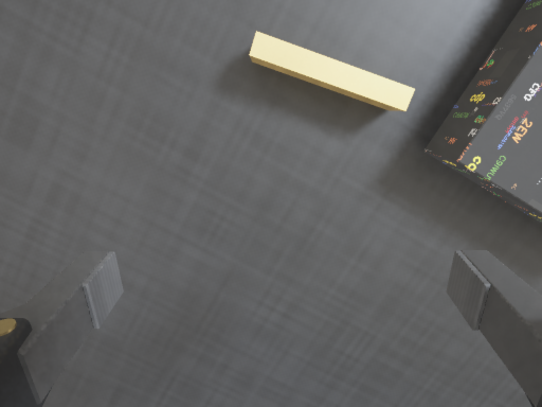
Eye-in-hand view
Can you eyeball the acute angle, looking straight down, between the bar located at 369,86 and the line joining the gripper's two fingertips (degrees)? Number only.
19

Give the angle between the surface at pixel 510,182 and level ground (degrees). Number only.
0

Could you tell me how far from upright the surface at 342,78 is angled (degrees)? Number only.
90

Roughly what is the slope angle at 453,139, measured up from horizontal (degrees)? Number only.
90

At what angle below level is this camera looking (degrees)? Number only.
75

